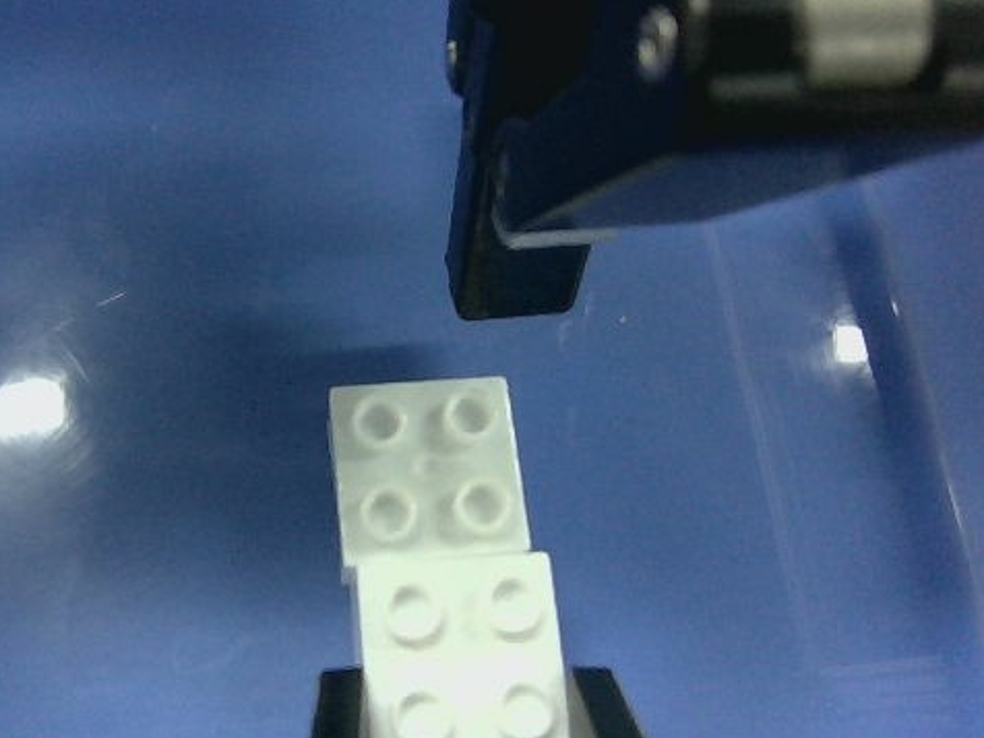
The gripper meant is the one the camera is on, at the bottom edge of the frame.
Q1. What lateral and vertical jog brings the TCP onto the line toward the block at 457,631 in cm? Positive means right and down.
A1. -0.2, -1.9

